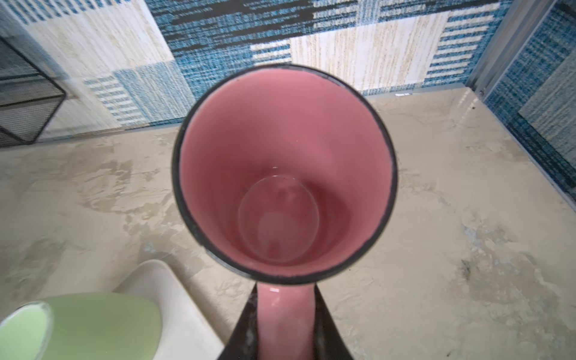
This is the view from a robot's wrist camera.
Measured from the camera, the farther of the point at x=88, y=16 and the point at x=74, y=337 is the point at x=88, y=16.
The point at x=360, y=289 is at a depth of 22 centimeters.
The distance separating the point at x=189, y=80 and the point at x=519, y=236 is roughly 54 centimeters.
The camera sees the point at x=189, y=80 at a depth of 40 centimeters.
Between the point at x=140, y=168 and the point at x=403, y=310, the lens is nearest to the point at x=403, y=310.
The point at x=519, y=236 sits 23 centimeters from the camera.
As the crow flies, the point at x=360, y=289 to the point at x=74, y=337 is 25 centimeters.
